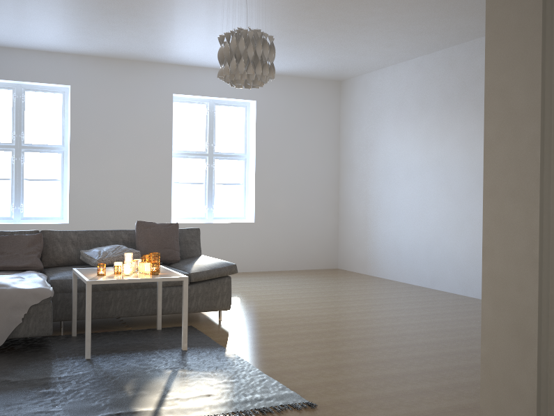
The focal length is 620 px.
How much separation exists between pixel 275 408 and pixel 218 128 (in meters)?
6.05

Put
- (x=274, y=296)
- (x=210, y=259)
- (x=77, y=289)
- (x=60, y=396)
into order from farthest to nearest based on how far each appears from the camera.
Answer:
(x=274, y=296) → (x=210, y=259) → (x=77, y=289) → (x=60, y=396)

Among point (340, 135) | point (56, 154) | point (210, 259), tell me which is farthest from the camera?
point (340, 135)

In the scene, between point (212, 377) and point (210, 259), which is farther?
point (210, 259)

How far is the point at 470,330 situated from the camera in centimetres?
506

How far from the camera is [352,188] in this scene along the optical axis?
8.92 meters

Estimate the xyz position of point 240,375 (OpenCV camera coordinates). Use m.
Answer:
(-0.21, 0.98, 3.64)

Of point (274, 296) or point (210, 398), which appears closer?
point (210, 398)

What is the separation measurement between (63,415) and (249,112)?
639cm

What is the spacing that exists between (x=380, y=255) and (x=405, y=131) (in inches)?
66.1

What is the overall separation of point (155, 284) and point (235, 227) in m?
3.68

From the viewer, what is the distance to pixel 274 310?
5785 mm

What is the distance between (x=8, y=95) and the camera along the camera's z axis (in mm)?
7499

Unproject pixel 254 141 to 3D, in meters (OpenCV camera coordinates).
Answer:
(-0.33, -0.94, 8.71)

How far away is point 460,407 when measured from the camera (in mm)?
3184

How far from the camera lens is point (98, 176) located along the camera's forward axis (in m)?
7.74

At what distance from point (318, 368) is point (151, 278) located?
48.7 inches

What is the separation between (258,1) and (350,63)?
2767 mm

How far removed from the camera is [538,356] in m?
1.17

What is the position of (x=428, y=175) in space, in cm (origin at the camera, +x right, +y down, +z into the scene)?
(180, -39, 742)

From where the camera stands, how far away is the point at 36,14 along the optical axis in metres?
5.88

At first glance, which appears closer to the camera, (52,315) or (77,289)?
(52,315)

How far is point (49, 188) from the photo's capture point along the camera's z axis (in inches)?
304
